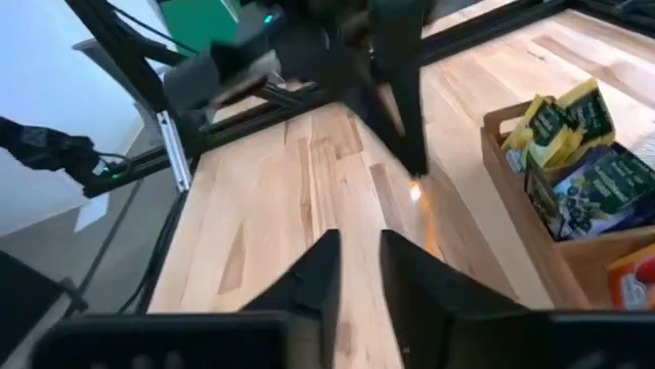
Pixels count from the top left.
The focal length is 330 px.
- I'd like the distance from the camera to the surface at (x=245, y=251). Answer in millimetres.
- 423mm or so.
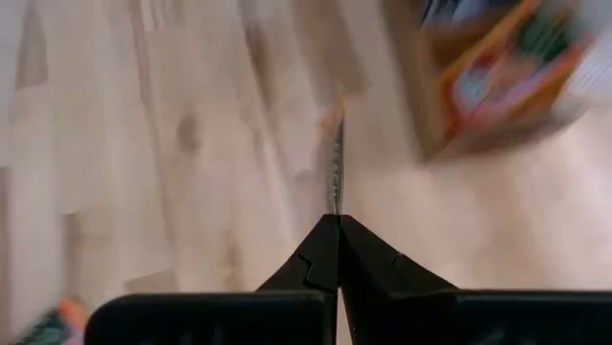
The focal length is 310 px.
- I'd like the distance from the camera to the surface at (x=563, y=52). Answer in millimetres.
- 167mm or so.
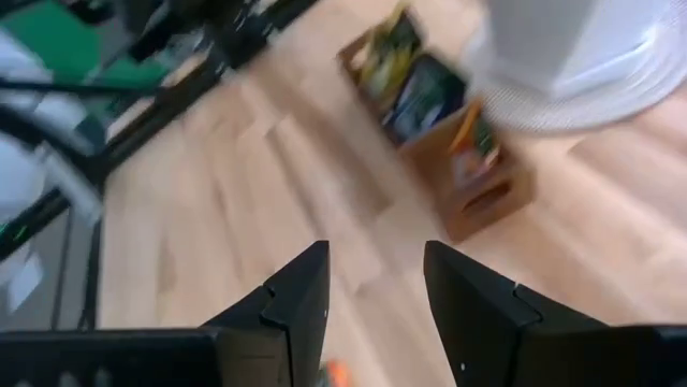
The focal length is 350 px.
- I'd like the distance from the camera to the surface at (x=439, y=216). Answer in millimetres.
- 307mm or so.
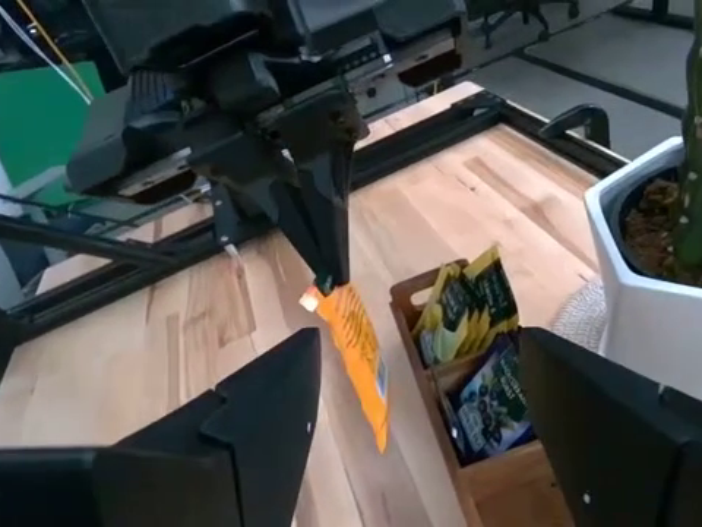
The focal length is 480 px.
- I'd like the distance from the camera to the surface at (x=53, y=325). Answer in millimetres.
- 638mm or so.
